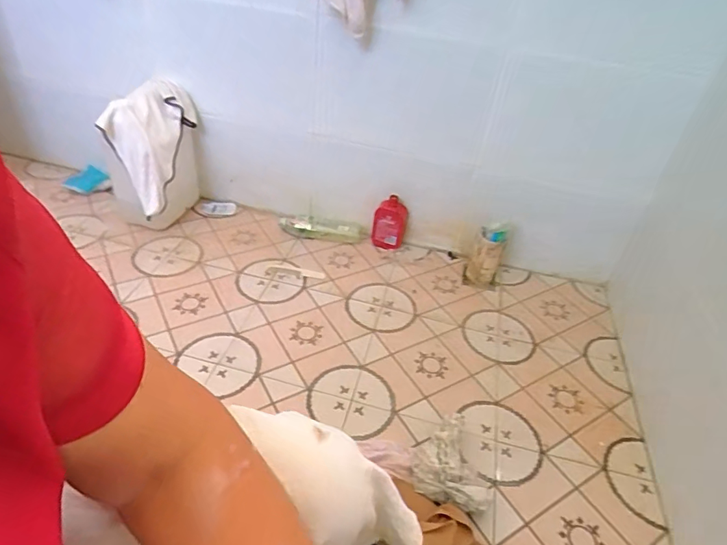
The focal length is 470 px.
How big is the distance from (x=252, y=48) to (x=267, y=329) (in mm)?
736

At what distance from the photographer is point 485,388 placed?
1002 mm

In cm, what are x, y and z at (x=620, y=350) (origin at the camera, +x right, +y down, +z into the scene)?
(61.5, 18.7, 112.0)

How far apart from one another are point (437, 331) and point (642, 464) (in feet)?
1.574

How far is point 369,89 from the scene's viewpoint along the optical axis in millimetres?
1216

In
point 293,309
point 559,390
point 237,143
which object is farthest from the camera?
point 237,143

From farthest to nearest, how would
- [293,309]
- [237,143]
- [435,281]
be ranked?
1. [237,143]
2. [435,281]
3. [293,309]

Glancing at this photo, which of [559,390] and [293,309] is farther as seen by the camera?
[293,309]

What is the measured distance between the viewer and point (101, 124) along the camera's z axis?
1096 mm

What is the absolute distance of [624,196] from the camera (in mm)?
1217

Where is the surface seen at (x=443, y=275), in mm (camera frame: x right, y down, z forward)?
(220, 8, 1284)

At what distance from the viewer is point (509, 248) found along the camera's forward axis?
1.211 metres

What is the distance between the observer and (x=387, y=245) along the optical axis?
4.335ft

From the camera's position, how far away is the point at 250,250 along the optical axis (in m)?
1.294

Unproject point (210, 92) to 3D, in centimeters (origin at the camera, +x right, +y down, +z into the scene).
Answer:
(-44.7, -52.6, 136.6)

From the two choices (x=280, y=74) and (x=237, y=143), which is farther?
(x=237, y=143)

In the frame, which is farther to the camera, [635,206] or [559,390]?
[635,206]

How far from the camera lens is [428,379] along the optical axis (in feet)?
3.320

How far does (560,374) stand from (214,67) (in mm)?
1207

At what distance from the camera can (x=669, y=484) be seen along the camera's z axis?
86.0 centimetres

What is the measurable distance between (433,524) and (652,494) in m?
0.438

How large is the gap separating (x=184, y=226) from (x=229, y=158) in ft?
0.824

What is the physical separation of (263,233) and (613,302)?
97.8 cm
